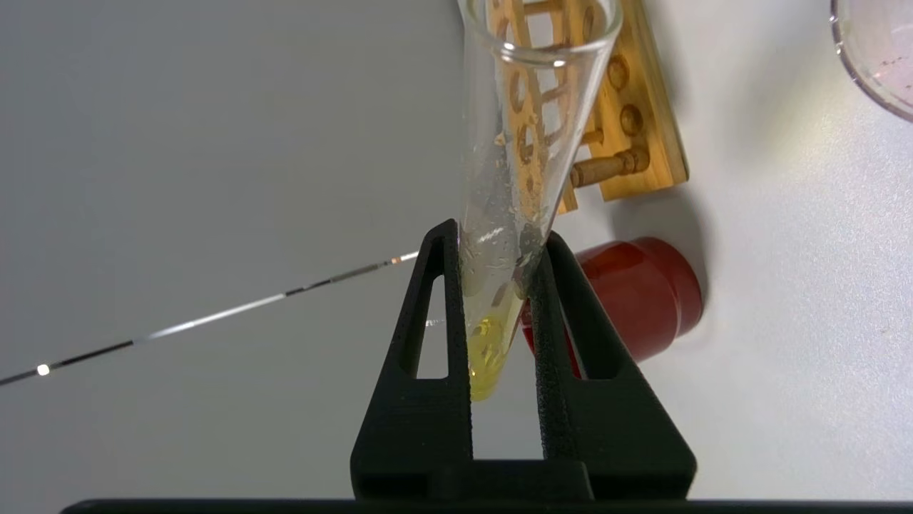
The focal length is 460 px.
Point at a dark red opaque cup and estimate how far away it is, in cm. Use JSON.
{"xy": [638, 272], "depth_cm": 27.5}
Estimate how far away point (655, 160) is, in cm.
27.2
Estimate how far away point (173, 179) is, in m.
0.39
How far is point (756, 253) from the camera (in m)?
0.24
